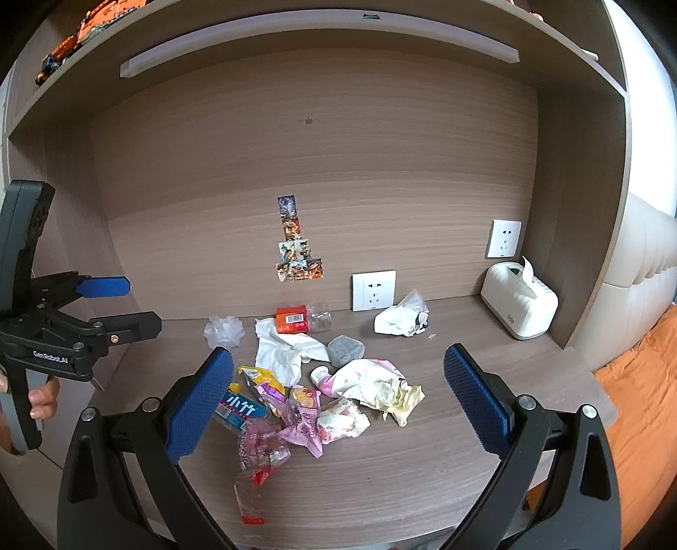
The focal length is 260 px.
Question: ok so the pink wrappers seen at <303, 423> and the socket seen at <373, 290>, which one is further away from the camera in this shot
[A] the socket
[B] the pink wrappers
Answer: [A] the socket

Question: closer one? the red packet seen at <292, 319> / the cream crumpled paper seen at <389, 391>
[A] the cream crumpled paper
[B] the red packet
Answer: [A] the cream crumpled paper

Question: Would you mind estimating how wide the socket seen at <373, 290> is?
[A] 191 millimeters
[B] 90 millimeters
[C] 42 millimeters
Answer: [B] 90 millimeters

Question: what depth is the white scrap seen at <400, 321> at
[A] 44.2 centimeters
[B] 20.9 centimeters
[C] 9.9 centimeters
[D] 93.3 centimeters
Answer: [A] 44.2 centimeters

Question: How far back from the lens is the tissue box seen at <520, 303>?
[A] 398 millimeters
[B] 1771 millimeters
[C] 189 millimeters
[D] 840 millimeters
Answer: [A] 398 millimeters

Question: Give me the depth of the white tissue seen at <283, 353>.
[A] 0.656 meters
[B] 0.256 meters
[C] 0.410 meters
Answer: [C] 0.410 meters

